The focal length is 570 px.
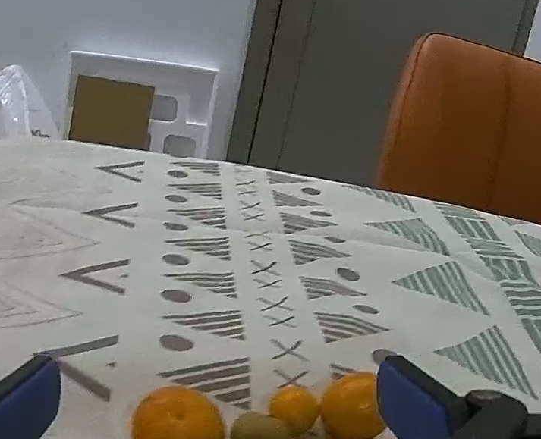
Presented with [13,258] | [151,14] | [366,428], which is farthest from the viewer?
[151,14]

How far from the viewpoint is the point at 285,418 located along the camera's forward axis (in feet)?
0.851

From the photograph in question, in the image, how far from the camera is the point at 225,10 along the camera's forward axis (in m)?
1.580

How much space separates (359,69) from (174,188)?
52.40 inches

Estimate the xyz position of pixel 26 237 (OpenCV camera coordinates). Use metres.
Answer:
(-0.167, 0.012, 0.362)

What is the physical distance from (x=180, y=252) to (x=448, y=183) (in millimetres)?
516

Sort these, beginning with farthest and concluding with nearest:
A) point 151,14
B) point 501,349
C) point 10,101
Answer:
point 151,14, point 10,101, point 501,349

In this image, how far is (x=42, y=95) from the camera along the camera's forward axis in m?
1.641

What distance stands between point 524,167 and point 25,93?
1293mm

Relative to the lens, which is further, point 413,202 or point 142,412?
point 413,202

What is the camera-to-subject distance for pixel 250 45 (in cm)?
162.9

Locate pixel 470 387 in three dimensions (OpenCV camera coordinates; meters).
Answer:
(0.123, 0.101, 0.318)

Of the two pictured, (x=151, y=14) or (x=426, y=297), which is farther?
(x=151, y=14)

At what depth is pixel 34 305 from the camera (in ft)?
0.983

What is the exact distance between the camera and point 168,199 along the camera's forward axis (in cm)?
45.5

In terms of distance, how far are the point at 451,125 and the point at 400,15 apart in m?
0.981

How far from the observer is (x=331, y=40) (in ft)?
5.378

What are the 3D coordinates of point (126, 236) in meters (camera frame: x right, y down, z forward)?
(-0.102, 0.012, 0.392)

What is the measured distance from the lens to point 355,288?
1.289 feet

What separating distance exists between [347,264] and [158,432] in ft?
0.760

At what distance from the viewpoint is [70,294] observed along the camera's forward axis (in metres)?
0.318

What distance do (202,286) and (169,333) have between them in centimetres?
5.8
